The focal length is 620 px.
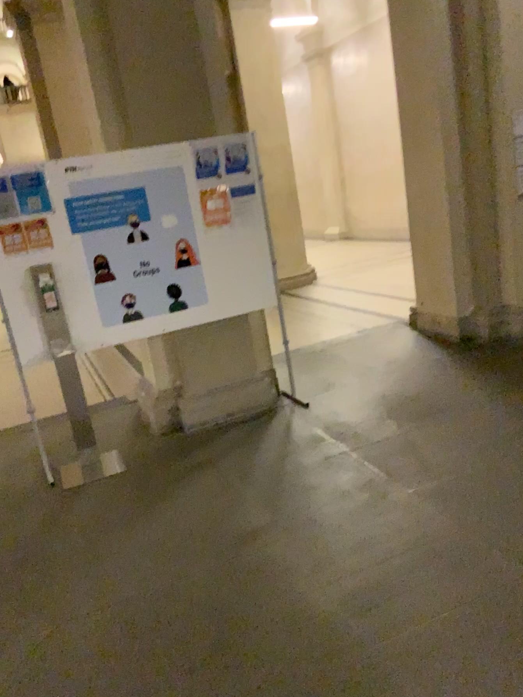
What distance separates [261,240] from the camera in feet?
14.5

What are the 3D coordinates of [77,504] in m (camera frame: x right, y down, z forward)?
(-1.06, 0.89, 3.55)

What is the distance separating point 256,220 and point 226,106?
0.82 metres

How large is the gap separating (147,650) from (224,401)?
7.64 feet

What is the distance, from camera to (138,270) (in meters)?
4.07

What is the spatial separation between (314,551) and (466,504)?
76 cm

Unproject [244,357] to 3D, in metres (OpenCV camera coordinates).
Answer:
(-0.13, 0.07, 4.57)

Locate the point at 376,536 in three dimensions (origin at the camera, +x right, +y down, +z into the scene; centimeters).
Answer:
(51, 84, 278)

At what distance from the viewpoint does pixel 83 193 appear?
151 inches

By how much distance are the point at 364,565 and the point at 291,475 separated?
0.97 meters

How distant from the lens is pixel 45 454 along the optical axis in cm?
436

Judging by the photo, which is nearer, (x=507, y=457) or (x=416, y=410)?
(x=507, y=457)

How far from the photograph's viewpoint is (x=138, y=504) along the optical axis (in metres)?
3.45

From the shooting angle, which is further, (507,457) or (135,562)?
(507,457)

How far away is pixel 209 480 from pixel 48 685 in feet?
5.02

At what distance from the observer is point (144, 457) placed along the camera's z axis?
13.5 ft

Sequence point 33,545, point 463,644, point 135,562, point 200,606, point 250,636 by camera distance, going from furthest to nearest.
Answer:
point 33,545, point 135,562, point 200,606, point 250,636, point 463,644

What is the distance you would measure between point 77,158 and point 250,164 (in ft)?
3.79

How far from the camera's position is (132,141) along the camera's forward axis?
13.0ft

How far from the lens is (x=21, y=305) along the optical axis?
3.83 metres

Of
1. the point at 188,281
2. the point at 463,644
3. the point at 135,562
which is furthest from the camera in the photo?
the point at 188,281

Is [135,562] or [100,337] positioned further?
[100,337]

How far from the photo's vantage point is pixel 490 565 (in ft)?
8.08
